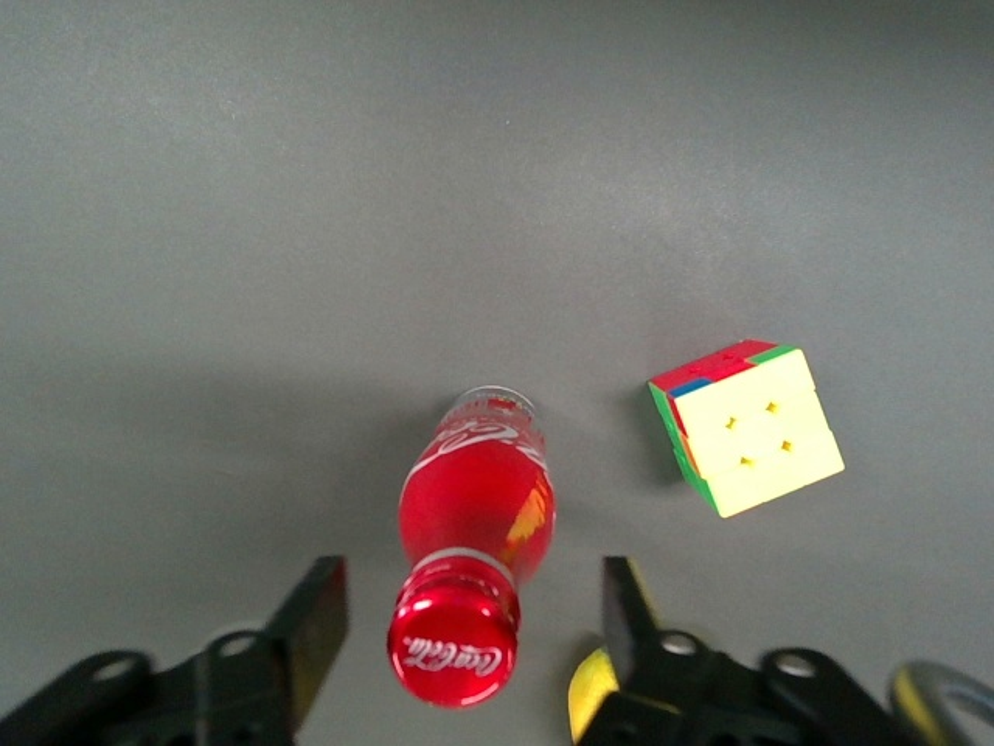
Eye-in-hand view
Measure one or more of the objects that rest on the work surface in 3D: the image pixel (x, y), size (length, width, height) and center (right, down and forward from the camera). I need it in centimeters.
red Coca-Cola bottle: [477, 505]; [4.2, 4.1, 18.7]; [-0.5, 3.5, 21.5] cm
Rubik's cube: [746, 423]; [6.2, 6.1, 5.3]; [11.0, 2.2, 27.8] cm

